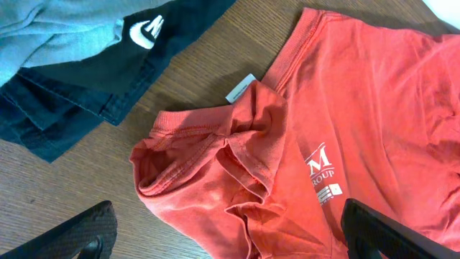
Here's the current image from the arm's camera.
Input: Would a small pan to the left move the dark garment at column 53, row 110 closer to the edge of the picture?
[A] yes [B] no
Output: B
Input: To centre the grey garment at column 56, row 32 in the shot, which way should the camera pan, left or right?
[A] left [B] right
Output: A
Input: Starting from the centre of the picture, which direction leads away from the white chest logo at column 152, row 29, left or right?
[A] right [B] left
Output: A
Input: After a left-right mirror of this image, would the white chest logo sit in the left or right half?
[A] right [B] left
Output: A
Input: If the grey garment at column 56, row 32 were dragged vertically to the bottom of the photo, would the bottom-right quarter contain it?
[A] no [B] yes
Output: A
